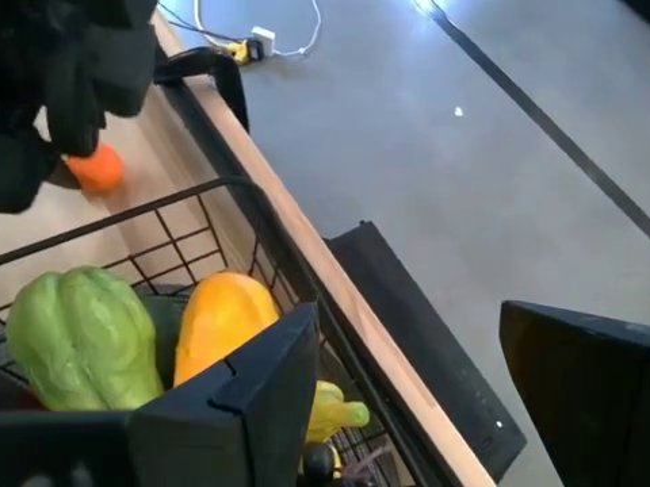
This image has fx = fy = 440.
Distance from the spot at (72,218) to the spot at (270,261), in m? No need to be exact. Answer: around 0.17 m
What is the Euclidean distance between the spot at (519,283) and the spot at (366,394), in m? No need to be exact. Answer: around 1.15 m
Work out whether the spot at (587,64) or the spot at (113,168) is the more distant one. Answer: the spot at (587,64)
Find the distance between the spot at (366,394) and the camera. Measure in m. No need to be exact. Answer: around 0.33 m
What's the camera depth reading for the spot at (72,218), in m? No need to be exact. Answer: around 0.39 m
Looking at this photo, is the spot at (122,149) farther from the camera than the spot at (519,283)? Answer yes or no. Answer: no
